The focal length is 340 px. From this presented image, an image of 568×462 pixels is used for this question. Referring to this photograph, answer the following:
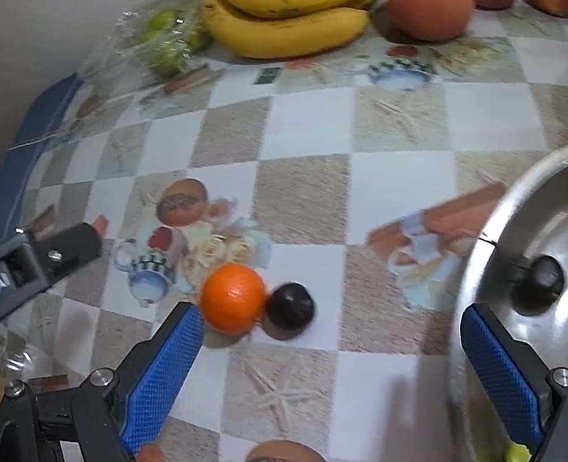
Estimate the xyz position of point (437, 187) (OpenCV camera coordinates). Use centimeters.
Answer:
(9.2, -2.6, 19.1)

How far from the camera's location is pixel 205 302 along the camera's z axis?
0.183m

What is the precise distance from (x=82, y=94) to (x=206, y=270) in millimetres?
423

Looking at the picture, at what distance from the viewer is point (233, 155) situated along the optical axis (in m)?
0.260

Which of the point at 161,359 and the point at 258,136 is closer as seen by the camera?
the point at 161,359

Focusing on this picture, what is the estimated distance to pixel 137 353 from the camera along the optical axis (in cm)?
8.7

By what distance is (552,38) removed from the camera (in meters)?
0.195

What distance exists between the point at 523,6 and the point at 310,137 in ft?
0.859

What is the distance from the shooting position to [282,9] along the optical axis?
249 millimetres

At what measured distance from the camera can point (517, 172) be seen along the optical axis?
174 mm

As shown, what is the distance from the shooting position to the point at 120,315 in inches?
9.78

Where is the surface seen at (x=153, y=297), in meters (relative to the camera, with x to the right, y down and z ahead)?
(-0.099, 0.050, 0.242)

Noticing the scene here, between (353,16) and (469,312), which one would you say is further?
(353,16)

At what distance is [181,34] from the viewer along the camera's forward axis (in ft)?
0.995

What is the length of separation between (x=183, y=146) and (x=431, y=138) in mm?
205

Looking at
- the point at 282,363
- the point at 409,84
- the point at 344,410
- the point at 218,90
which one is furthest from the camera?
the point at 218,90

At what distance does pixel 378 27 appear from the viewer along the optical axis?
0.268 m

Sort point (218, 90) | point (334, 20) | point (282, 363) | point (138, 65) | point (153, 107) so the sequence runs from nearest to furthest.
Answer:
1. point (282, 363)
2. point (334, 20)
3. point (218, 90)
4. point (153, 107)
5. point (138, 65)

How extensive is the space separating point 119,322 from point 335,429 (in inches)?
7.18

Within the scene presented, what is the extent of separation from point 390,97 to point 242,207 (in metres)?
0.134

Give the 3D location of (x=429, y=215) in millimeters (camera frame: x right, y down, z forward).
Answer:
(85, -9, 187)

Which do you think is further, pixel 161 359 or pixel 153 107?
pixel 153 107

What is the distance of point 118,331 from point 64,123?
1.217ft
